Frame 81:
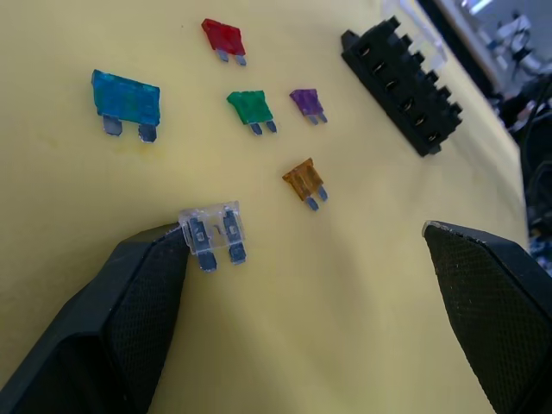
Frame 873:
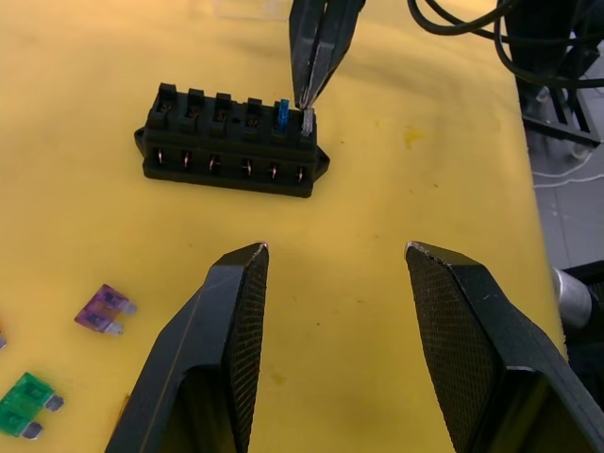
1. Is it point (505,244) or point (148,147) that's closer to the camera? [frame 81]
point (505,244)
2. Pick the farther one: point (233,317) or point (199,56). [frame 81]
point (199,56)
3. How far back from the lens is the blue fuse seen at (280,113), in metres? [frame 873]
0.195m
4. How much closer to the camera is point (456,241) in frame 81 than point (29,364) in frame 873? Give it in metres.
0.061m
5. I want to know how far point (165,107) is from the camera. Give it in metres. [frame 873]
0.193m
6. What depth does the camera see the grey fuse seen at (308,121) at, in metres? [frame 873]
0.195m
